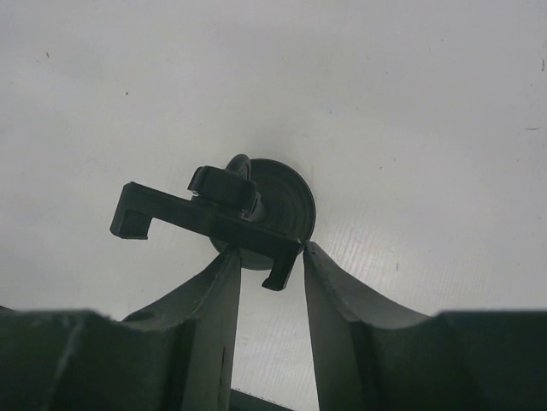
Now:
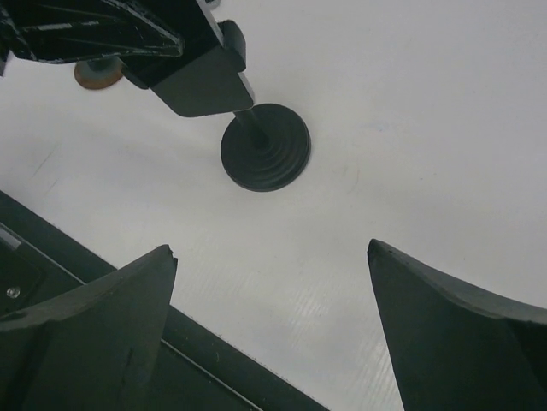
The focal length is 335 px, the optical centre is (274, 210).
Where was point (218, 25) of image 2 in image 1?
moved
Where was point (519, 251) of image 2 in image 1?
[479, 235]
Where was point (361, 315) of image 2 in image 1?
hidden
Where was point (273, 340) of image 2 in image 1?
[252, 368]
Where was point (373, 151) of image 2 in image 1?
[325, 142]
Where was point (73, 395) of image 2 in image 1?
on the gripper
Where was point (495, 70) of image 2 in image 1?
[450, 19]
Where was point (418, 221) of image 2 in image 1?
[381, 218]
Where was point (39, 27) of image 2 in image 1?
moved
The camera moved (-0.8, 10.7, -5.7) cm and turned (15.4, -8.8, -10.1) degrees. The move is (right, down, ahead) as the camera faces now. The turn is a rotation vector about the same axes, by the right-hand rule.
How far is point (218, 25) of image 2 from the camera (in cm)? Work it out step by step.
In image 1: it moved, so can't triangulate
Estimated depth ~ 21.0 cm
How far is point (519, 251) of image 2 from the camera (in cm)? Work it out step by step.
In image 1: (479, 235)
Lens distortion: small
Without the rotation = (479, 235) rotated by (-15.4, 8.8, 10.1) degrees = (561, 388)
Shift in y = 388 - 251 = 137 px
Pixels from centre = 388 - 210 = 178 px
Depth = (focal length * move down - pixels from centre * move ahead) / shift = (335 * 10.7 - 178 * (-5.7)) / 137 = (3584.5 - (-1014.6)) / 137 = 4599.1 / 137 = 33.6 cm
